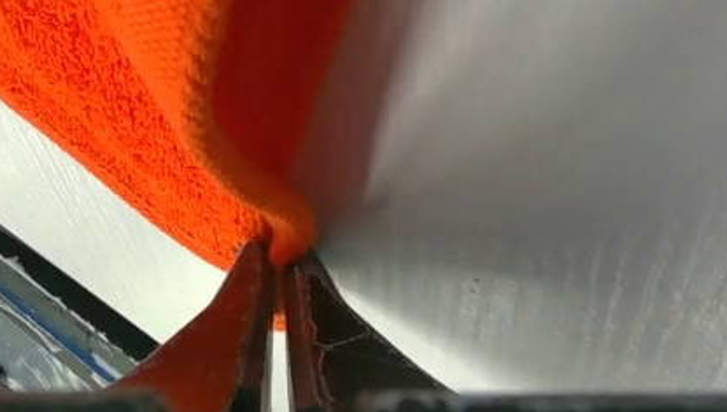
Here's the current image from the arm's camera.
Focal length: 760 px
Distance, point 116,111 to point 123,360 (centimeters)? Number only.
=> 21.6
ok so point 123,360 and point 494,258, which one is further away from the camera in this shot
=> point 123,360
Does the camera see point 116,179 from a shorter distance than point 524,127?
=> no
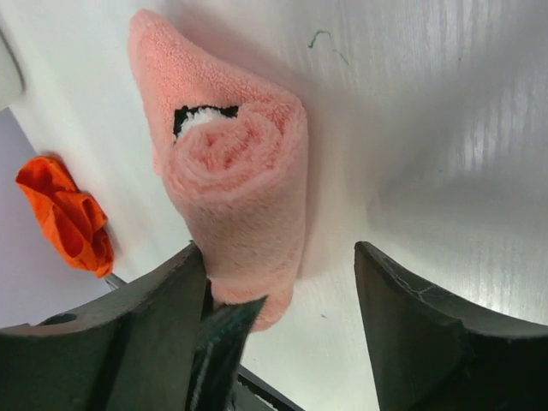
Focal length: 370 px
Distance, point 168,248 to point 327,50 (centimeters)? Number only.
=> 28.6
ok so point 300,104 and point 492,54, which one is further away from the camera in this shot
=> point 300,104
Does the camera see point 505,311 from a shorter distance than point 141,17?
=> yes
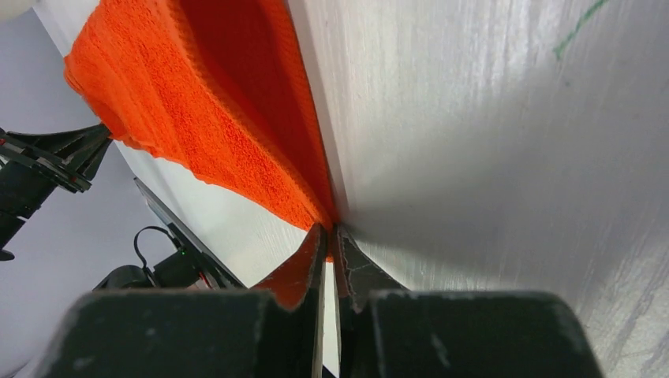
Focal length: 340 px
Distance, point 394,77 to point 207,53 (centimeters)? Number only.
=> 7.6
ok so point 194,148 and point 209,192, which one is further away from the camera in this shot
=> point 209,192
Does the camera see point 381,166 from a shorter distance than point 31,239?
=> yes
